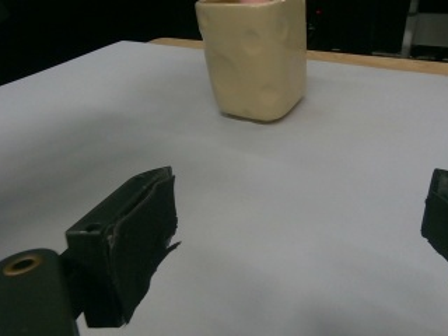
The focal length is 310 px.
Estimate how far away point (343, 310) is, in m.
0.155
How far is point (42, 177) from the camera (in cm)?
27.1
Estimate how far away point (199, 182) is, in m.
0.245
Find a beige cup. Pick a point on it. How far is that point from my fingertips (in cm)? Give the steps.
Where the fingertips would meet: pixel (292, 185), depth ≈ 11.2 cm
Beige cup: pixel (252, 31), depth ≈ 24.8 cm
Forward = object depth − fingertip depth = 24.8 − 11.2 = 13.6 cm
Right of the fingertips ≈ -2.2 cm
Down from the fingertips ≈ -11.8 cm
Distance = √(forward² + right² + down²) = √(13.6² + (-2.2)² + (-11.8)²) = 18.1 cm
